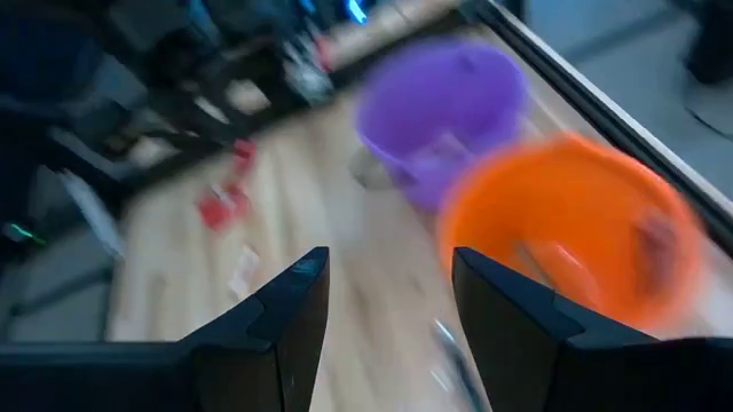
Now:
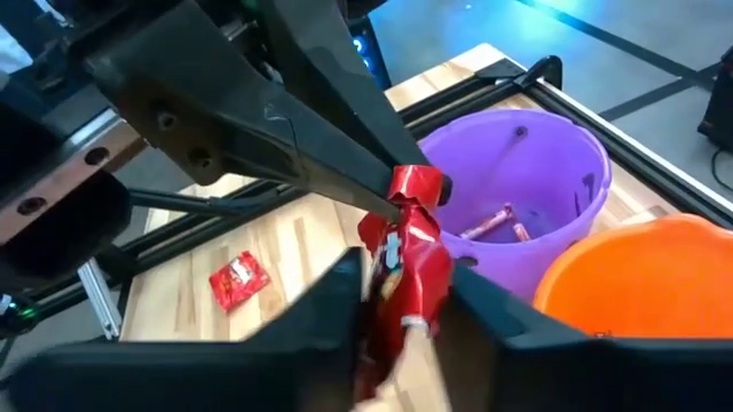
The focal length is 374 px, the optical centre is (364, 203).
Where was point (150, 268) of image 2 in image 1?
[144, 198]
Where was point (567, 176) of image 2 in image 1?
[505, 106]
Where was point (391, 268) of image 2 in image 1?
moved
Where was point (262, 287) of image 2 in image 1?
[245, 212]
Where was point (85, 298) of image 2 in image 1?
[88, 226]
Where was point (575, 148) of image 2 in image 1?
[509, 80]
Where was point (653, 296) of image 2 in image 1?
[554, 205]
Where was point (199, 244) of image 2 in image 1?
[187, 176]
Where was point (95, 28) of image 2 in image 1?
moved
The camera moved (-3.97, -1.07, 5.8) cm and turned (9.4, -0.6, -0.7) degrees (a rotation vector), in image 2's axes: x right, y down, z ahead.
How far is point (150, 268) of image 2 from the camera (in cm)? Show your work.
Same point in image 1: (144, 198)
Lens distortion: small
Without the rotation = (144, 198) rotated by (-9.4, 0.6, 0.7) degrees = (147, 257)
Parallax in y = 257 - 268 = -11 px
Pixels from centre = 257 - 203 = 54 px
Depth = (focal length * move down - pixels from centre * move ahead) / parallax = (374 * (-1.07) - 54 * 5.8) / (-11) = (-400.18 - 313.2) / (-11) = -713.38 / (-11) = 64.9 cm
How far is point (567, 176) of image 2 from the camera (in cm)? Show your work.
Same point in image 1: (505, 106)
Lens distortion: small
Without the rotation = (505, 106) rotated by (-9.4, 0.6, 0.7) degrees = (506, 171)
Parallax in x = 506 - 567 = -61 px
Pixels from centre = 506 - 364 = 142 px
Depth = (focal length * move right - pixels from centre * move ahead) / parallax = (374 * (-3.97) - 142 * 5.8) / (-61) = (-1484.78 - 823.6) / (-61) = -2308.38 / (-61) = 37.8 cm
